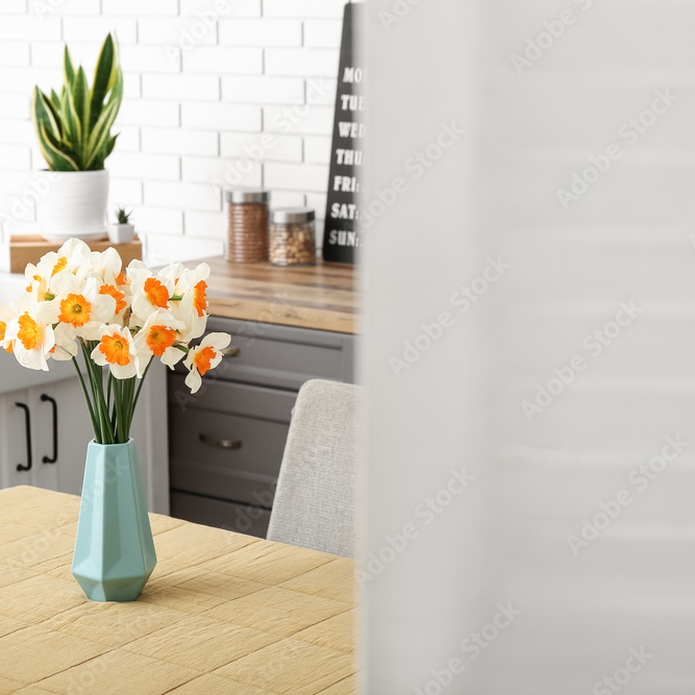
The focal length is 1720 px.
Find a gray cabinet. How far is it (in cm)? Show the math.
Position in the image: (245, 420)
Edges: (189, 520), (297, 328)
Size in the image = sqrt((297 - 189)**2 + (520 - 328)**2) = 220 px
Real size ~ 45.7 cm
Depth = focal length * real size / size in the image = 1720 * 45.7 / 220 = 357.3 cm
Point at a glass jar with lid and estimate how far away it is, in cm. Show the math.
Position in the image: (247, 224)
Edges: (246, 262), (248, 189)
Size in the image = sqrt((248 - 246)**2 + (262 - 189)**2) = 73 px
Real size ~ 16.6 cm
Depth = focal length * real size / size in the image = 1720 * 16.6 / 73 = 391.1 cm
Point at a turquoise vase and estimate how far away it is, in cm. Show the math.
Position in the image: (113, 526)
Edges: (113, 445), (113, 599)
Size in the image = 599 - 445 = 154 px
Real size ~ 20.8 cm
Depth = focal length * real size / size in the image = 1720 * 20.8 / 154 = 232.3 cm
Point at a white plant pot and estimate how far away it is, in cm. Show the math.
Position in the image: (74, 205)
Edges: (48, 240), (101, 169)
Size in the image = sqrt((101 - 48)**2 + (240 - 169)**2) = 89 px
Real size ~ 19.8 cm
Depth = focal length * real size / size in the image = 1720 * 19.8 / 89 = 382.7 cm
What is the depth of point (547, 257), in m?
1.44
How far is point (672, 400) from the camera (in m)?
1.44
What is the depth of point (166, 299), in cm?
229.2
